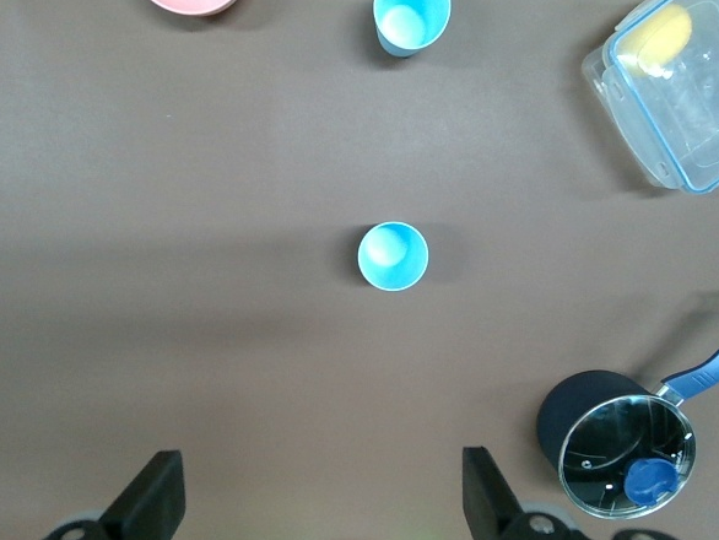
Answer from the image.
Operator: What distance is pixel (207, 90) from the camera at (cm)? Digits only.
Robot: 55.8
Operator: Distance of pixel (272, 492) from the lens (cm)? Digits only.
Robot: 66.6
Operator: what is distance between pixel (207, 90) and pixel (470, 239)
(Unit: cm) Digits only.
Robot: 36.5
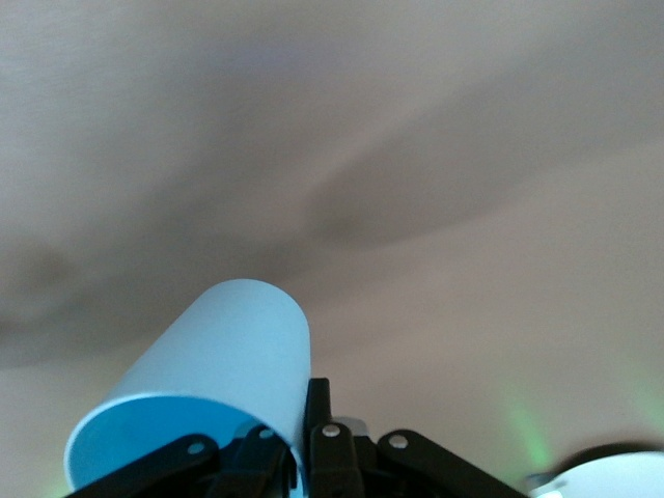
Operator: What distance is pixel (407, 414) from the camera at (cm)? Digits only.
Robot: 39.9
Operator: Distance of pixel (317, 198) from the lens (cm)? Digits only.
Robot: 24.1
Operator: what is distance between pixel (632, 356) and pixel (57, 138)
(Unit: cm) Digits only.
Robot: 45.2
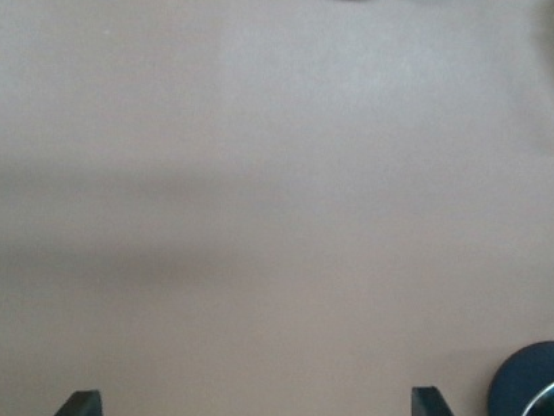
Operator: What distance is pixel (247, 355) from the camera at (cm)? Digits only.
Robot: 63.5
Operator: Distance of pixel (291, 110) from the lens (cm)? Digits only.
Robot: 58.2
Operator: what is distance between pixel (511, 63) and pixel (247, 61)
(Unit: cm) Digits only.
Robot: 29.4
